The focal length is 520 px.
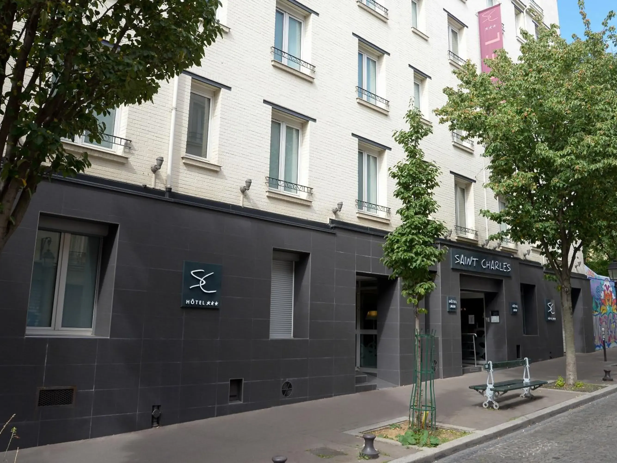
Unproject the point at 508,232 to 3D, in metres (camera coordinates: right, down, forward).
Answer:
(5.87, 0.02, 15.41)

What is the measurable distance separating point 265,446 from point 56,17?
6.28 meters

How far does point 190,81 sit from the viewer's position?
1078cm

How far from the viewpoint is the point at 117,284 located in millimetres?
8868

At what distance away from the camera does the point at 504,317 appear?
19588 millimetres

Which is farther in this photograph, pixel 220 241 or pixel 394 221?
pixel 394 221

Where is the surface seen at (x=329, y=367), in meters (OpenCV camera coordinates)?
(0.51, 3.23, 12.46)

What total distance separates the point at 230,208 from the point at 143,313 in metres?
2.92

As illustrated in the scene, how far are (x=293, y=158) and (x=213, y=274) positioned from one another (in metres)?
4.11

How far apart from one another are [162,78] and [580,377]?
1633cm

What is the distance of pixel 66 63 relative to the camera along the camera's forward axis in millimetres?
5070

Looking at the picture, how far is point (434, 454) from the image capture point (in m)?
7.57

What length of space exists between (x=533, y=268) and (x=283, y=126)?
14555mm

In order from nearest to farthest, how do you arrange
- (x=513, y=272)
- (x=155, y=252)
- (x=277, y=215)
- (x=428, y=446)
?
(x=428, y=446) → (x=155, y=252) → (x=277, y=215) → (x=513, y=272)

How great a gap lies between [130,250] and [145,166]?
66.2 inches

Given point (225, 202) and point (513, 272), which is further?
point (513, 272)

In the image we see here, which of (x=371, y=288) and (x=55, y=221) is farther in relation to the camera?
(x=371, y=288)

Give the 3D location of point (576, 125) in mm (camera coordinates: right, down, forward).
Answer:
(7058, -2779, 13859)

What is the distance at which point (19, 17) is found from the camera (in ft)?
16.7

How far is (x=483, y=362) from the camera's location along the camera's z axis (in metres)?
19.3

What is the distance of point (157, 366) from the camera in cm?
920

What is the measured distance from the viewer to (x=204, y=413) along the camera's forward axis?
981cm

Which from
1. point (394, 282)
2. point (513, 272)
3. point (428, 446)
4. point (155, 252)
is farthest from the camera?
point (513, 272)
